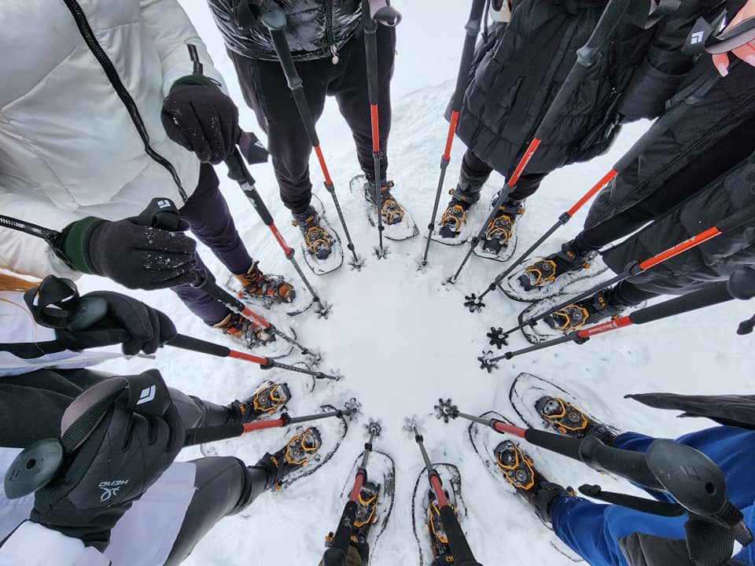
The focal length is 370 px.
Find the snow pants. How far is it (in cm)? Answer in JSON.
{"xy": [315, 90], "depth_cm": 91.2}
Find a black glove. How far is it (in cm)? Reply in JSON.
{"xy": [109, 456], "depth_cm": 47.4}
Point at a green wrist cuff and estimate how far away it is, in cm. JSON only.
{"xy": [78, 244], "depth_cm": 58.7}
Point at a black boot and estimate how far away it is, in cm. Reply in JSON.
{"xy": [587, 311], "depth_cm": 114.4}
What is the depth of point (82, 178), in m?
0.640
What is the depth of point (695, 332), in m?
1.163
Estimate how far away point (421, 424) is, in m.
1.099
